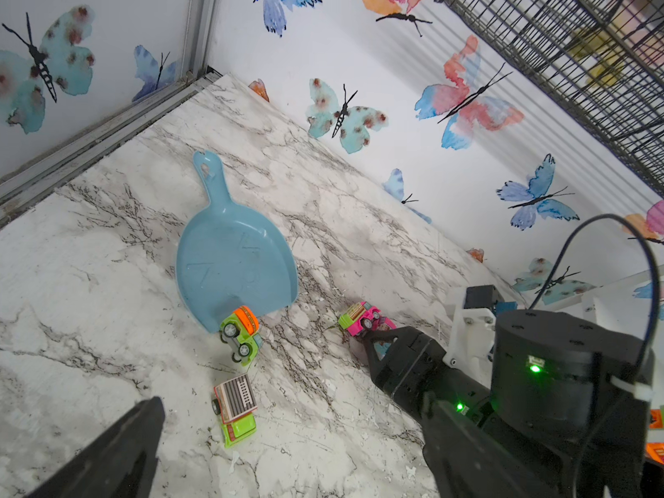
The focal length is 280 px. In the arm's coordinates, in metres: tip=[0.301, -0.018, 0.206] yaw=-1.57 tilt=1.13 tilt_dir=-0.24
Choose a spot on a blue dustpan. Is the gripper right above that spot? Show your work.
Blue dustpan: pixel (236, 265)
Where the gripper would land: (190, 441)
Error right in the picture: about 0.019 m
Error up in the picture: about 0.167 m
Picture right, in the arm's axes = (cos(yaw), sin(yaw)) = (cos(-1.57), sin(-1.57)) = (0.001, -1.000)
Picture up, in the arm's axes = (-sin(yaw), cos(yaw)) = (1.000, 0.001)
Move = error right * picture right + error up * picture up = 0.019 * (0.001, -1.000) + 0.167 * (1.000, 0.001) = (0.167, -0.019) m
New position = tip + move = (0.301, -0.018) + (0.167, -0.019) = (0.468, -0.037) m
Distance to move = sqrt(0.167^2 + (-0.019)^2) = 0.168 m
Lined up (within 0.02 m)? 0.168 >= 0.02, so no
